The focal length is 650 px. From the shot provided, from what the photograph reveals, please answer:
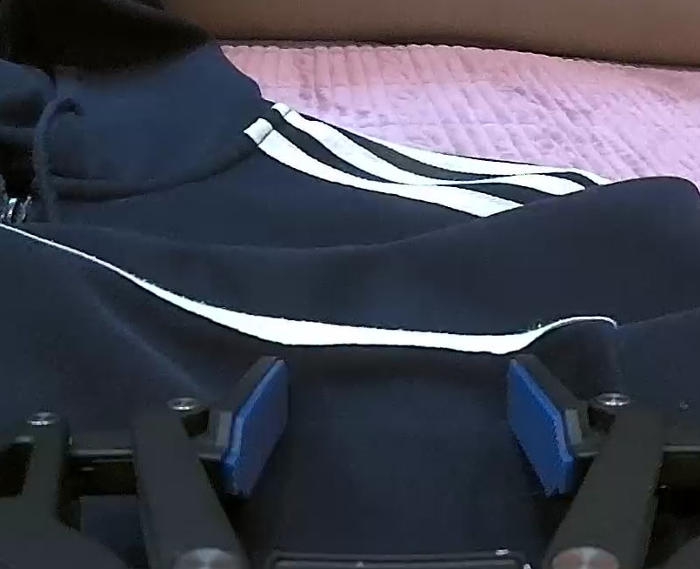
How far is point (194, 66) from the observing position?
33.5 centimetres

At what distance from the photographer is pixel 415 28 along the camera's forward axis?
432 millimetres

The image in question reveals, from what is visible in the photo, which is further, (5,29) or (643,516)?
(5,29)

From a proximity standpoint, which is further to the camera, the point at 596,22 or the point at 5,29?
the point at 596,22

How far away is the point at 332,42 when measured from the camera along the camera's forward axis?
17.29 inches

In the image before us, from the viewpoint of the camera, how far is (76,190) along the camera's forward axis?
0.756 ft

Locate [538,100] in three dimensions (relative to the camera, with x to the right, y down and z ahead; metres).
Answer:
(0.110, -0.107, 0.357)

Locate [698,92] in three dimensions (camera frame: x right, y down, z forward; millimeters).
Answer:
(246, -132, 394)

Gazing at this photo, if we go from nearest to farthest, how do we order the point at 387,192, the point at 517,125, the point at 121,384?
the point at 121,384
the point at 387,192
the point at 517,125

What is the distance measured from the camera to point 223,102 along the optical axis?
0.29 metres

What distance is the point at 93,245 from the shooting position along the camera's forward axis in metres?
0.18

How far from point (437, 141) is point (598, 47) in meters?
0.23

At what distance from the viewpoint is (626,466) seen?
7.6cm

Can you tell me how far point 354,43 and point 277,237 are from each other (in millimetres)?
270

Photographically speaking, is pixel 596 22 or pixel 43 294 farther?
pixel 596 22

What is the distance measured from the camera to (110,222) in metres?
0.22

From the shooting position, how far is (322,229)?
222mm

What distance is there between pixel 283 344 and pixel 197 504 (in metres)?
0.07

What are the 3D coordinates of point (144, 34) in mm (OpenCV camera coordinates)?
(-128, -150, 361)

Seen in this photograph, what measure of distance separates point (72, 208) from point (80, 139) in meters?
0.04

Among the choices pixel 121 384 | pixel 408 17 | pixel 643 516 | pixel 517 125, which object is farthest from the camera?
pixel 408 17

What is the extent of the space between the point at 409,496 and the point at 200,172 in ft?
0.55

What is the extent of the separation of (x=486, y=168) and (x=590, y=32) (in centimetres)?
25.5
